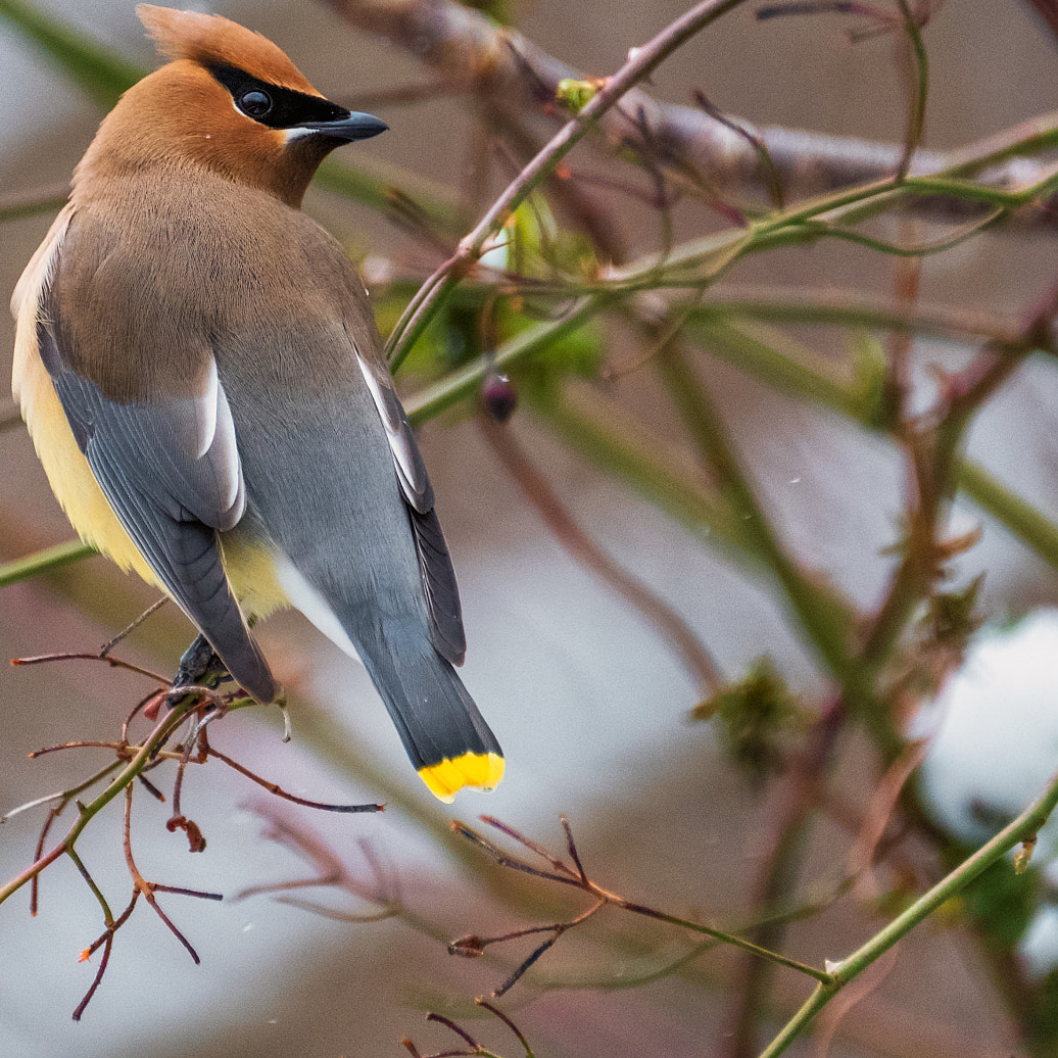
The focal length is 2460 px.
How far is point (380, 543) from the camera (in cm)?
42.7
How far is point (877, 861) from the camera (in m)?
0.53
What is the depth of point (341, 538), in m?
0.43
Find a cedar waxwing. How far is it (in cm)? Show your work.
Position in the image: (240, 385)
Endpoints: (142, 6), (442, 797)
Size in the image = √((442 - 142)² + (797 - 6)²) = 846 px
Physical size ≈ 14.8 cm
Depth = focal length × physical size / size in the image = 2460 × 14.8 / 846 = 43.0 cm
